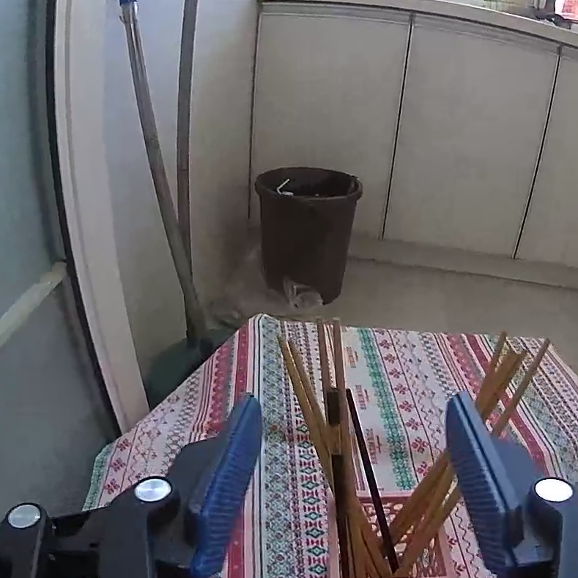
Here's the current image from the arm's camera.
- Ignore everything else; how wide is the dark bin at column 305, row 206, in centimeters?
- 21.2 cm
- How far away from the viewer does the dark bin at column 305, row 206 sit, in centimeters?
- 96.7 cm
